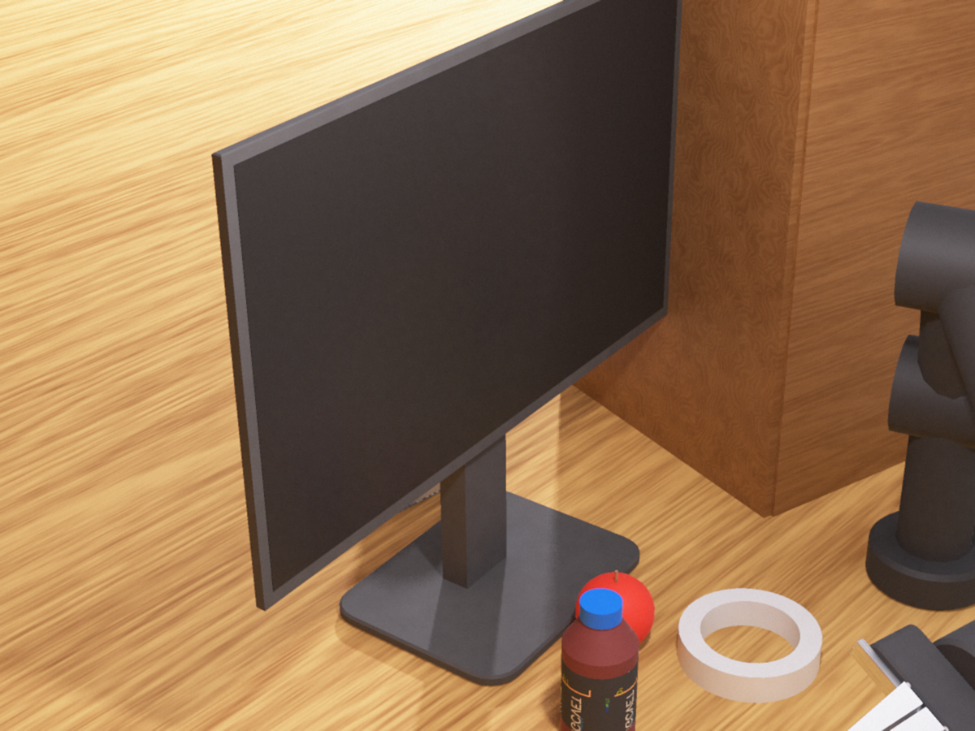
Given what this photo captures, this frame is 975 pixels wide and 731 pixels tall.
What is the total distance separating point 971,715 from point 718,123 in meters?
0.542

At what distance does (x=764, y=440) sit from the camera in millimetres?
1398

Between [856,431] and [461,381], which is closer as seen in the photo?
[461,381]

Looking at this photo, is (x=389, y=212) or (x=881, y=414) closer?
(x=389, y=212)

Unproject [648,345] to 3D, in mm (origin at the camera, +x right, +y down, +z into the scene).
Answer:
(148, -18, 1504)

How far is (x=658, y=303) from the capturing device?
4.733 ft

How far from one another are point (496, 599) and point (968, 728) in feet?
1.433

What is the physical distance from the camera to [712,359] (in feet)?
4.685

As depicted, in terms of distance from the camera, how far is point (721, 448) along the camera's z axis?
4.769ft

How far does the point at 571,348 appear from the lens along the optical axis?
1.337m

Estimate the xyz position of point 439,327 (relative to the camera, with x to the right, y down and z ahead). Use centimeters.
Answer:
(-3.4, -2.7, 117.0)

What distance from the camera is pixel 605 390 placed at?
1587 mm

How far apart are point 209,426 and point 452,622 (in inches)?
15.67

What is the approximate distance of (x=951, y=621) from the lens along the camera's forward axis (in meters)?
1.300

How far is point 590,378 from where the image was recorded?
1605 mm

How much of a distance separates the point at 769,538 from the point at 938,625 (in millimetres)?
166

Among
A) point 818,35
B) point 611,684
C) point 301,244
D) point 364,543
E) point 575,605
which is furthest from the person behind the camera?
point 364,543
